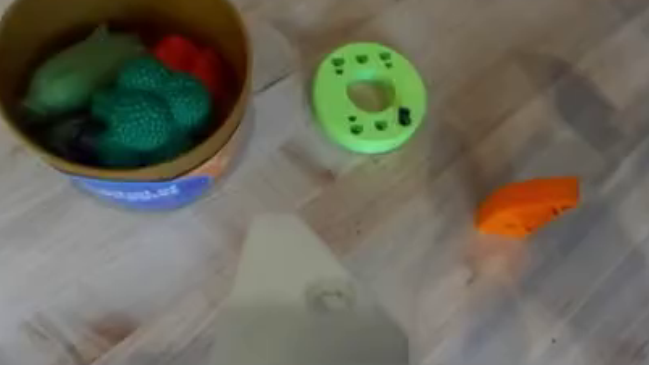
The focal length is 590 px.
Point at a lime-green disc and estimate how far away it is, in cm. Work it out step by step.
Position in the image: (370, 130)
Opposite edges: (312, 97), (425, 97)
Size in pixels = 425 - 312 = 113 px
Physical size ~ 9.1 cm
Distance = focal length * physical size / size in pixels = 590 * 9.1 / 113 = 47.5 cm
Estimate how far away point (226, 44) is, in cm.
40.1
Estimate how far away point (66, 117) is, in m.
0.359
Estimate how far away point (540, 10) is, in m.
0.582
